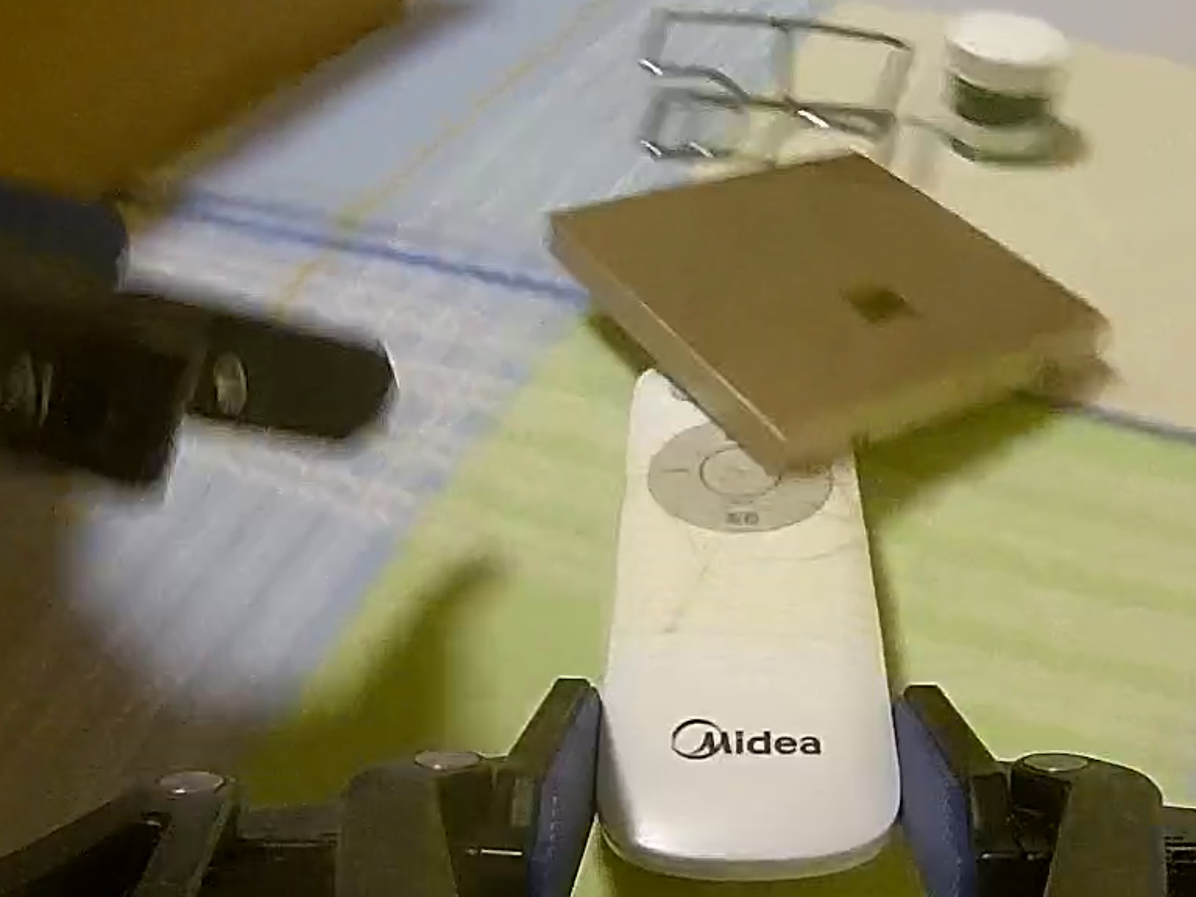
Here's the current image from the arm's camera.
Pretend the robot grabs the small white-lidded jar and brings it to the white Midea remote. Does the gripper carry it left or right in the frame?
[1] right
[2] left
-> [2] left
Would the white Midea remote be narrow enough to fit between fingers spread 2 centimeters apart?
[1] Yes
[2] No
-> [2] No
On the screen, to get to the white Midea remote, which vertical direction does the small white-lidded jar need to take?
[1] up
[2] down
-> [2] down
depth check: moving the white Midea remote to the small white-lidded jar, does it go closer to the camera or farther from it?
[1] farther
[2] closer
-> [1] farther
